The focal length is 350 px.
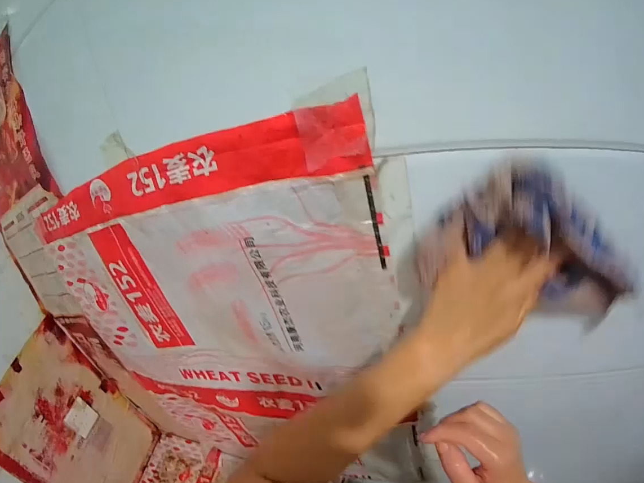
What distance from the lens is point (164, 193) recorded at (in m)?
0.339

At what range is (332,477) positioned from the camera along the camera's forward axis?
26.2 cm

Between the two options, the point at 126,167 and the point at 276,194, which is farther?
the point at 126,167

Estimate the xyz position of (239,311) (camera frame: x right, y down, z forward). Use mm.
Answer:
(-101, 82, 406)

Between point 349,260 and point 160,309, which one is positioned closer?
point 349,260

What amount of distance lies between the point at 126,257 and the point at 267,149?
0.279 m

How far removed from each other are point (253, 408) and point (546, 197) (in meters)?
0.560

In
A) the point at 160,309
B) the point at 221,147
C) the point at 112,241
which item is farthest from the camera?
the point at 160,309

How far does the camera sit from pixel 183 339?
1.635 feet

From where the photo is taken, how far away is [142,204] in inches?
14.13

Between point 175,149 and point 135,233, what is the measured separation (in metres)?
0.141

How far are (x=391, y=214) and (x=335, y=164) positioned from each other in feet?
0.214

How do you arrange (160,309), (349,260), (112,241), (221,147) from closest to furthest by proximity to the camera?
1. (221,147)
2. (349,260)
3. (112,241)
4. (160,309)

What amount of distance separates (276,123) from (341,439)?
266 mm

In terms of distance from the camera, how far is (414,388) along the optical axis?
267mm

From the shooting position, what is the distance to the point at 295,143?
27.2 cm

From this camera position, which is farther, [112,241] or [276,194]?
[112,241]

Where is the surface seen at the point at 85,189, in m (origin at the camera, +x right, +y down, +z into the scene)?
(-0.310, -0.076, 0.376)

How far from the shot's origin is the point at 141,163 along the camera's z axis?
331 mm

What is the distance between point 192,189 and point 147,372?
1.508 ft

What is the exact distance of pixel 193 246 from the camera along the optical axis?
1.207 ft

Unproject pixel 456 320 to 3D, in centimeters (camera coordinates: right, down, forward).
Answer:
(11.0, 6.4, 26.5)

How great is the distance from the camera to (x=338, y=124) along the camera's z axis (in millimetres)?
260
